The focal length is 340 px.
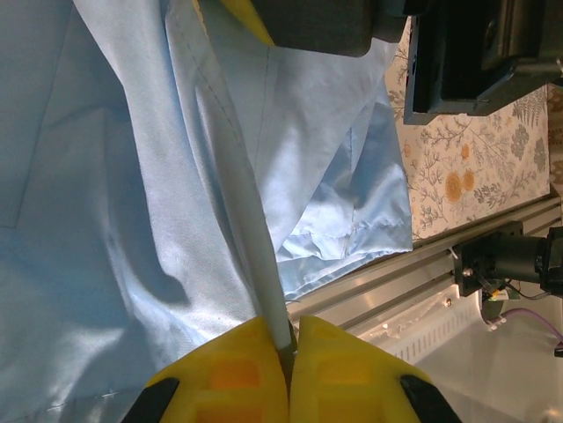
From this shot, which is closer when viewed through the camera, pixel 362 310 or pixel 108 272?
pixel 108 272

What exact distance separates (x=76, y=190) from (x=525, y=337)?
700mm

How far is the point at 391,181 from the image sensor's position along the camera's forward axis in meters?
0.299

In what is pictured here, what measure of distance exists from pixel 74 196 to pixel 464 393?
1.724 ft

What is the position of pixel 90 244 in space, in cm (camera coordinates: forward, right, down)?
(18.7, -10.7, 1.8)

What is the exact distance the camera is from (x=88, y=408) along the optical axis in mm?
201

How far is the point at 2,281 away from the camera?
0.535 ft

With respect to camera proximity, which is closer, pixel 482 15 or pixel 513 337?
pixel 482 15

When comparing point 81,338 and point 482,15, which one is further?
point 81,338

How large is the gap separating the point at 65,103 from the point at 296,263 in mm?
191

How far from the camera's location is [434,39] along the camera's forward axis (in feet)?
0.307

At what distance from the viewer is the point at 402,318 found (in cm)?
38.0

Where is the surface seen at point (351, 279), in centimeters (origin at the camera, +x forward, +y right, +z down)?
(33.1, 6.5, 6.5)

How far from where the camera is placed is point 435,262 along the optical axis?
0.419 metres

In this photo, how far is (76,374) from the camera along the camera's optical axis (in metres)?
0.188

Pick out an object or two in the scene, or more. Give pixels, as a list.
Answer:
- pale zipper strip (254, 238)

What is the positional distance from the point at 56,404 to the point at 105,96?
6.90 inches

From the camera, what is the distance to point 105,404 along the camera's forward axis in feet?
0.659
